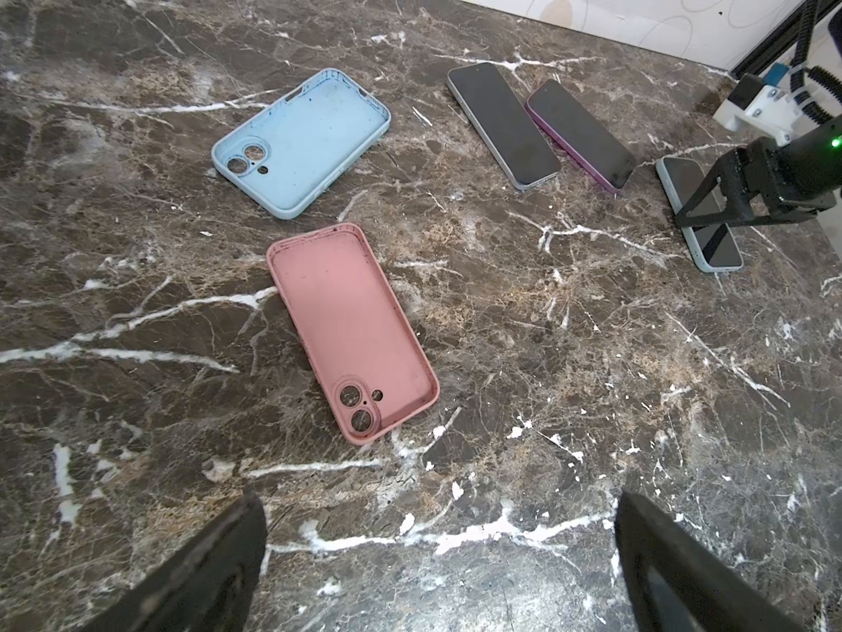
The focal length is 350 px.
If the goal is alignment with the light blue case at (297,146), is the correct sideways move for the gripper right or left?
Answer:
left
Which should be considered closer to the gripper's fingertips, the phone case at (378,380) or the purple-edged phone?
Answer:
the phone case
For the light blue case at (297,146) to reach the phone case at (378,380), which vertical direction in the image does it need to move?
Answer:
down
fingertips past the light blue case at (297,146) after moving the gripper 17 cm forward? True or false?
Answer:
false
